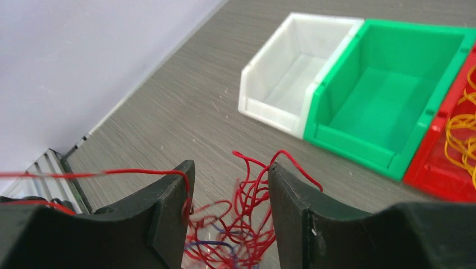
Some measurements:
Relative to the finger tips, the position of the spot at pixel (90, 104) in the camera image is higher.
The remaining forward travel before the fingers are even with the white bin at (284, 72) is 29 centimeters.
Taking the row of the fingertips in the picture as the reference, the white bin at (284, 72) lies above it.
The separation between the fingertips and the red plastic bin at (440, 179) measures 22 centimeters.
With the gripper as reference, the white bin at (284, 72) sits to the right.
